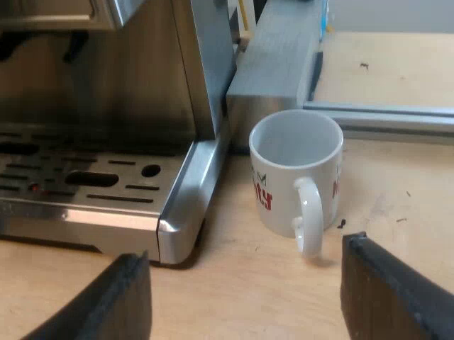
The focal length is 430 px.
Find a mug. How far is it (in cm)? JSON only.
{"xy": [294, 170], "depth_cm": 34.8}
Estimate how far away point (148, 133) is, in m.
0.464
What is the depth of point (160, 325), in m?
0.361
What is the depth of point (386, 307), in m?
0.090
